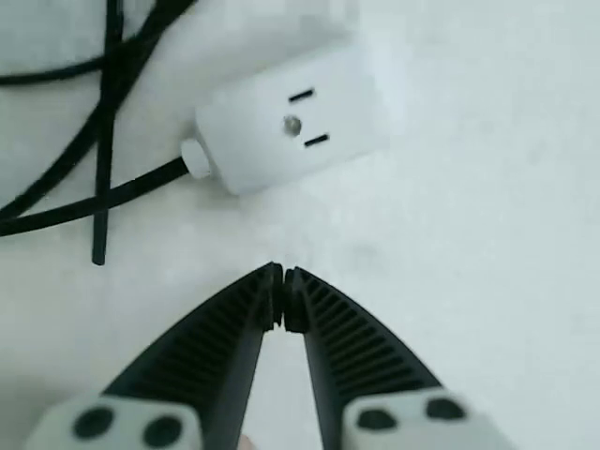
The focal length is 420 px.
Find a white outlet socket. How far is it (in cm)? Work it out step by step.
Location: (257, 145)
Opposite edges: (205, 149), (376, 88)
Size in the image = √((376 - 205)² + (149 - 88)²) = 182 px
Physical size ≈ 5.1 cm
Distance from the camera = focal length × physical size / size in the image = 420 × 5.1 / 182 = 11.8 cm
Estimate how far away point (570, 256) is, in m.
0.157
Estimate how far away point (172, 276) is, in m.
0.159
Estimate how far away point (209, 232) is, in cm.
15.3
